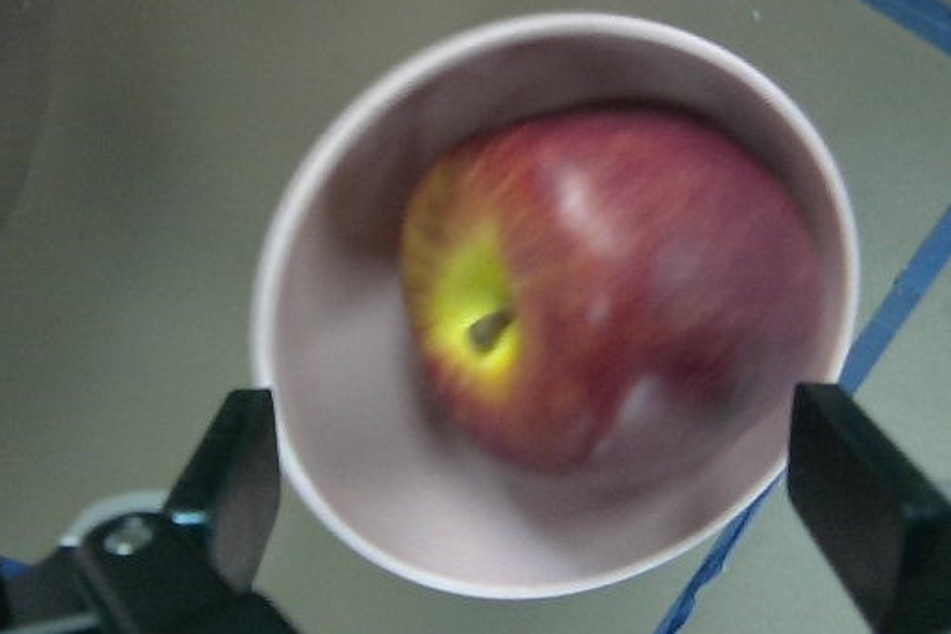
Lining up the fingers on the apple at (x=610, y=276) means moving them 0.014m to the right and 0.027m up.
